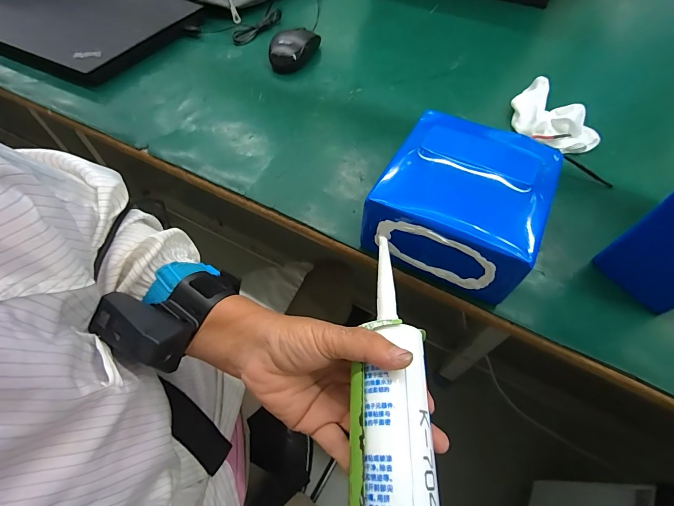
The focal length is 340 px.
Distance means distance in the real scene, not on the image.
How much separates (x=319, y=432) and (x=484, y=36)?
26.96 inches

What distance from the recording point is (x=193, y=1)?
62.3 cm

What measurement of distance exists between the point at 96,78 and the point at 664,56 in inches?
37.74

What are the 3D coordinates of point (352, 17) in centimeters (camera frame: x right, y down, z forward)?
(3.1, -45.5, 66.6)

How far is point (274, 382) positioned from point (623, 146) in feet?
2.152

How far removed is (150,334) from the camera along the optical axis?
22.2cm

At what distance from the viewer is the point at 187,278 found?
0.274 metres

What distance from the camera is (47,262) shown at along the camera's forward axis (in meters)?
0.170

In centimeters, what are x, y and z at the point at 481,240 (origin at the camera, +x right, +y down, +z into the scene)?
(11.2, -1.0, 26.8)

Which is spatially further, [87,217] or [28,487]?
[87,217]

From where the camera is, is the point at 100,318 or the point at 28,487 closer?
the point at 28,487

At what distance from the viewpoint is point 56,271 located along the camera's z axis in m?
0.174

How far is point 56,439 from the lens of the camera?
174 millimetres

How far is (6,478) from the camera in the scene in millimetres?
157

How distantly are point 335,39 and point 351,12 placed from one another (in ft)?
0.377

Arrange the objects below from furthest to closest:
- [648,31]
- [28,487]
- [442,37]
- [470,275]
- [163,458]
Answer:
[648,31], [442,37], [470,275], [163,458], [28,487]

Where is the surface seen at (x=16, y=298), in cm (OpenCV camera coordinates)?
(-15.1, 2.1, 16.3)

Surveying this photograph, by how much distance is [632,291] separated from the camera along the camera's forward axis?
0.324 meters

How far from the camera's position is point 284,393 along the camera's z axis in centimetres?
25.0

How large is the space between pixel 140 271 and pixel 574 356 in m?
0.366

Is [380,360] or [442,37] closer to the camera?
[380,360]

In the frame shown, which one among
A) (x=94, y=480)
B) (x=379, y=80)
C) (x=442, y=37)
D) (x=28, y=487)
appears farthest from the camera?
(x=442, y=37)

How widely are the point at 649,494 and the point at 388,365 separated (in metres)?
0.601
